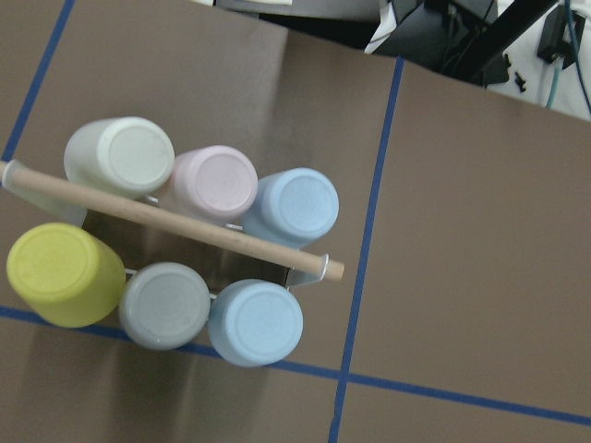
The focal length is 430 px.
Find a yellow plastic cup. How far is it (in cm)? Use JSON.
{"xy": [68, 276], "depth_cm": 29.2}
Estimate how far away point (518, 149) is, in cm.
56.4
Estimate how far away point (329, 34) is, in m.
0.616
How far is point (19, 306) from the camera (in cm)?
41.9
